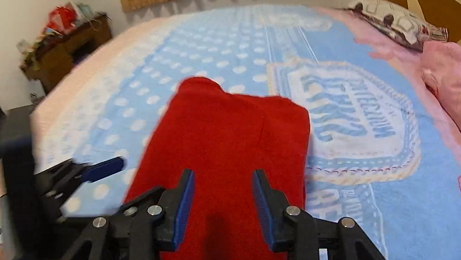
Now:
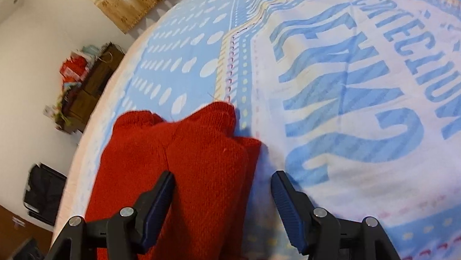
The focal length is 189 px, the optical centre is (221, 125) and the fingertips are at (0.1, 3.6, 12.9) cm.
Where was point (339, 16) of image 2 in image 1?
[338, 83]
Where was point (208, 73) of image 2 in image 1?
[260, 81]
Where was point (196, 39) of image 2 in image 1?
[241, 55]
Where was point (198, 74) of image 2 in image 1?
[252, 78]
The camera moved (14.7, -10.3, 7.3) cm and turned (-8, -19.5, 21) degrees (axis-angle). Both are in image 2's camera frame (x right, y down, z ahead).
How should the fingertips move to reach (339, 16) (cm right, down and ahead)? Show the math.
Match in image 1: (338, 83)
Lens distortion: too large to triangulate
Estimated depth ≈ 12.3 cm
Right of the camera ≈ 10.5 cm
Down from the camera ≈ -9.6 cm
Offset = (right, down, depth) - fingertips = (10.5, -9.6, 12.3) - (0.1, 3.6, 12.9) = (10.4, -13.2, -0.6) cm
Would closing now pinch that exact spot? no
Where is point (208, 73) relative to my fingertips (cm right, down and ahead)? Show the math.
Match in image 1: (260, 81)
Lens distortion: small
Corrected for the turn = (260, 81) rotated by (8, 19.5, -21) degrees = (309, 18)
Disparity in x = 309 - 208 = 101 px
Pixels from centre = 309 - 221 = 88 px
Depth = (focal length · move right - pixels from centre · move ahead) / disparity = (189 · 14.7 - 88 · 7.3) / 101 = (2778.3 - 642.4) / 101 = 2135.9 / 101 = 21.1 cm
Right of the camera = (x - centre x) · depth / focal length = (208 - 221) · 21.1 / 189 = -1.5 cm
Down from the camera = (y - centre y) · depth / focal length = (73 - 125) · 21.1 / 189 = -5.8 cm
Offset = (right, down, depth) - fingertips = (-1.5, -5.8, 21.1) - (0.1, 3.6, 12.9) = (-1.6, -9.4, 8.2) cm
Would closing now pinch that exact spot? no
